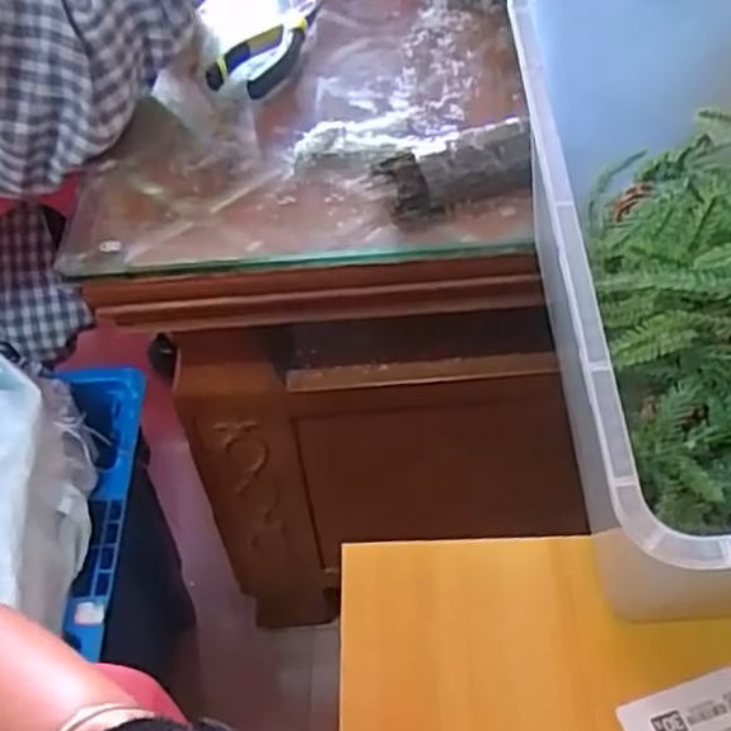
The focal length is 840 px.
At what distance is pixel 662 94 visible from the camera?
1.535 feet

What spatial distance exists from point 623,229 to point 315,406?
30.3cm

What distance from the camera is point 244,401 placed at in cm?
64.5

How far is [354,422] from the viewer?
68.4 centimetres

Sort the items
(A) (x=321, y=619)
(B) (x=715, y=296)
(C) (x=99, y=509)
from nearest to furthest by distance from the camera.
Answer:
(B) (x=715, y=296) < (C) (x=99, y=509) < (A) (x=321, y=619)

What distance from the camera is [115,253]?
0.54m

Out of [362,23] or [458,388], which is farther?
[362,23]

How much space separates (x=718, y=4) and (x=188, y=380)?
1.347ft

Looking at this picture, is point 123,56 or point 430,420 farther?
point 430,420

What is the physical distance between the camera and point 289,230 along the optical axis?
1.798 feet

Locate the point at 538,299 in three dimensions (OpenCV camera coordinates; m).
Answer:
(0.113, -0.041, 0.561)

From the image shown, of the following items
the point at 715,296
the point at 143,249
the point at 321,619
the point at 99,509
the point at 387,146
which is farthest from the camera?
the point at 321,619

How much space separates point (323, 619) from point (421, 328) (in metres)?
0.41

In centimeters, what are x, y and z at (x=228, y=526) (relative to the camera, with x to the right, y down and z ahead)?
(-13.0, 15.4, 77.5)

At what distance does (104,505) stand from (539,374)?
36.8 centimetres

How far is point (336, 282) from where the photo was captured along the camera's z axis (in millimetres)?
539

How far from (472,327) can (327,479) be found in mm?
200

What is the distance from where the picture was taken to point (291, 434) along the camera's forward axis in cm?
68.6

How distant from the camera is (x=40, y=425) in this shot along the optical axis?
652mm

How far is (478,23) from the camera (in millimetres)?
725

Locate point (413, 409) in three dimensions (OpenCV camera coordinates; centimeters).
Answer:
(3.9, 3.8, 67.9)

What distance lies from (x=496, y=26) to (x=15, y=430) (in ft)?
1.65

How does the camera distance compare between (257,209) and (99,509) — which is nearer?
(257,209)
